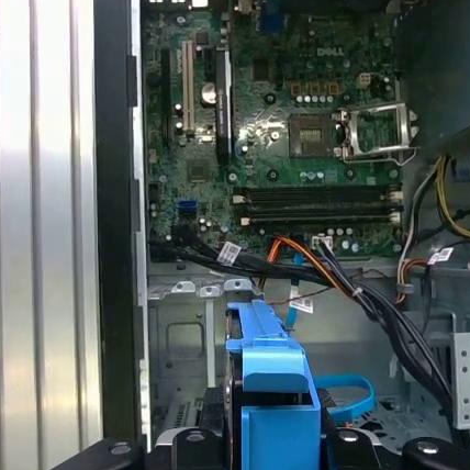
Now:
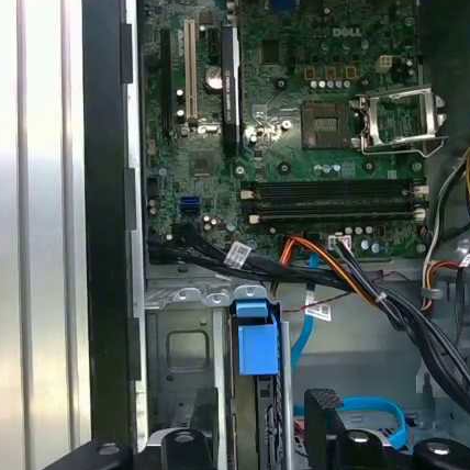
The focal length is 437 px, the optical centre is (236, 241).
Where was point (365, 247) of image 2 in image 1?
[345, 247]
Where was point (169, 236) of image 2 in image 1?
[169, 237]
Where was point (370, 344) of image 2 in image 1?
[349, 334]
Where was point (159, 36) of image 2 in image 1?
[160, 55]
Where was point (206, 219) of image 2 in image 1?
[202, 221]
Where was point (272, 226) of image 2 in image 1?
[262, 228]
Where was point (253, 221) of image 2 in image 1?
[244, 223]
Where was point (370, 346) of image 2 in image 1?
[349, 336]
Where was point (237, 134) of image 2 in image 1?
[229, 146]
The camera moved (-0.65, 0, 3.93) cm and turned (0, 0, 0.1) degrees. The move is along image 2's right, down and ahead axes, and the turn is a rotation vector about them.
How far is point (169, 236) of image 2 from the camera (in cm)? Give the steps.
Same point in image 1: (169, 237)
Lens distortion: small
Without the rotation = (169, 237) rotated by (0, 0, -0.1) degrees = (169, 237)
Shift in y = 237 - 236 = 1 px, too small to triangulate
Depth ~ 36.2 cm
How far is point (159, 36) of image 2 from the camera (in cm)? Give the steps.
Same point in image 1: (160, 55)
Lens distortion: small
Without the rotation = (160, 55) rotated by (0, 0, -0.1) degrees = (160, 55)
Shift in y = 55 - 36 = 19 px
Pixels from centre = 55 - 241 = -186 px
Depth = (focal length * move down - pixels from centre * move ahead) / shift = (437 * 0 - (-186) * 3.93) / 19 = (0 - (-730.98)) / 19 = 730.98 / 19 = 38.5 cm
